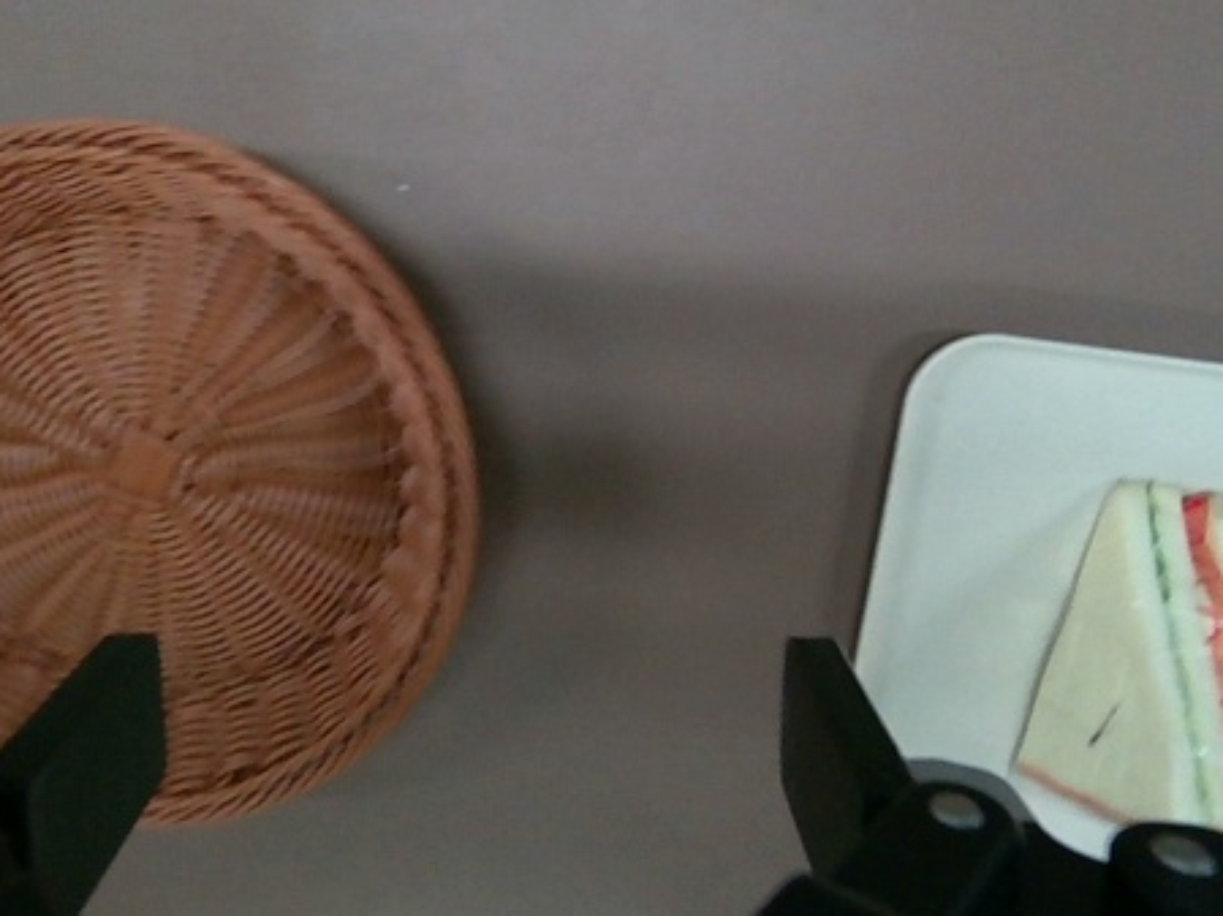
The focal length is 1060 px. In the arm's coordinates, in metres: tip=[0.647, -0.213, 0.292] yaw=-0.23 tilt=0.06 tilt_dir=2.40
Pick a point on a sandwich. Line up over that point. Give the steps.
Sandwich: pixel (1161, 667)
Where the gripper would land: (565, 343)
Error right in the image ≈ 0.229 m
Error up in the image ≈ -0.117 m
Image right, in the arm's axes = (cos(yaw), sin(yaw)) = (cos(-0.23), sin(-0.23)) = (0.974, -0.228)
Image up, in the arm's axes = (-sin(yaw), cos(yaw)) = (0.228, 0.974)
Move = error right × image right + error up × image up = 0.229 × (0.974, -0.228) + (-0.117) × (0.228, 0.974) = (0.196, -0.166) m
Target = tip + move = (0.647, -0.213) + (0.196, -0.166) = (0.843, -0.379) m
Distance to move = √(0.196² + (-0.166)²) = 0.257 m
Lined up to begin with (within 0.02 m)? 0.257 ≥ 0.02, so no
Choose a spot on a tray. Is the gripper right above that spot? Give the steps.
Tray: pixel (987, 493)
Where the gripper would land: (565, 343)
Error right in the image ≈ 0.181 m
Error up in the image ≈ -0.067 m
Image right, in the arm's axes = (cos(yaw), sin(yaw)) = (cos(-0.23), sin(-0.23)) = (0.974, -0.228)
Image up, in the arm's axes = (-sin(yaw), cos(yaw)) = (0.228, 0.974)
Move = error right × image right + error up × image up = 0.181 × (0.974, -0.228) + (-0.067) × (0.228, 0.974) = (0.161, -0.107) m
Target = tip + move = (0.647, -0.213) + (0.161, -0.107) = (0.808, -0.320) m
Distance to move = √(0.161² + (-0.107)²) = 0.193 m
Lined up (within 0.02 m)? 0.193 ≥ 0.02, so no
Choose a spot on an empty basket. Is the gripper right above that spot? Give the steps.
Empty basket: pixel (120, 463)
Where the gripper would land: (565, 343)
Error right in the image ≈ -0.194 m
Error up in the image ≈ -0.050 m
Image right, in the arm's axes = (cos(yaw), sin(yaw)) = (cos(-0.23), sin(-0.23)) = (0.974, -0.228)
Image up, in the arm's axes = (-sin(yaw), cos(yaw)) = (0.228, 0.974)
Move = error right × image right + error up × image up = -0.194 × (0.974, -0.228) + (-0.050) × (0.228, 0.974) = (-0.200, -0.004) m
Target = tip + move = (0.647, -0.213) + (-0.200, -0.004) = (0.447, -0.217) m
Distance to move = √((-0.200)² + (-0.004)²) = 0.200 m
Lined up (within 0.02 m)? 0.200 ≥ 0.02, so no
